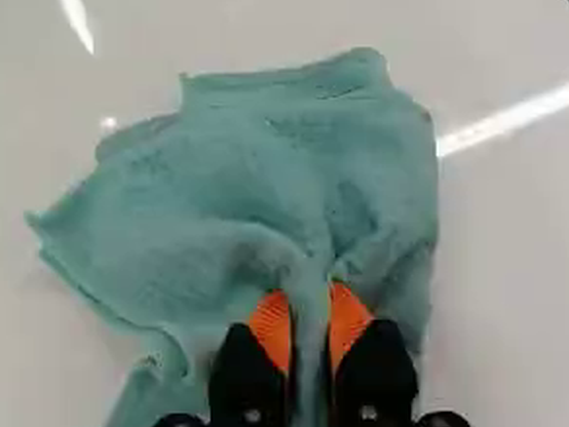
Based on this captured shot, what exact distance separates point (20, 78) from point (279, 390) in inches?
9.95

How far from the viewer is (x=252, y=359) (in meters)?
0.13

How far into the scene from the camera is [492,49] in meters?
0.27

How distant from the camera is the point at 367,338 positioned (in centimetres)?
13.1

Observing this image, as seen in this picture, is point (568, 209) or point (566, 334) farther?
point (568, 209)

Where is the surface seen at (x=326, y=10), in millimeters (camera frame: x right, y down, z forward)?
(26, -125, 289)

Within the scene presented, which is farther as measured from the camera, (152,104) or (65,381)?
(152,104)

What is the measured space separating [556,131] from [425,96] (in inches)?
2.86

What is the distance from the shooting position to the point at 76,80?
0.907 feet

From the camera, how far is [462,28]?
0.28 m

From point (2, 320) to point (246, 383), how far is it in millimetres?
159

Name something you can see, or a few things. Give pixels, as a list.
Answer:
- green towel [308,182]

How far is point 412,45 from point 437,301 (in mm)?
153

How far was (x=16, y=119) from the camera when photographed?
0.878 ft

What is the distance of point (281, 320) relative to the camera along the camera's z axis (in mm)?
140

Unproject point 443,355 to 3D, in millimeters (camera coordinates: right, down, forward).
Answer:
(72, 64, 204)

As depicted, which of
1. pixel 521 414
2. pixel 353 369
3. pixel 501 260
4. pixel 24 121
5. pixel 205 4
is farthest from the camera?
pixel 205 4

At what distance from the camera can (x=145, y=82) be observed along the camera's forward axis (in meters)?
0.27
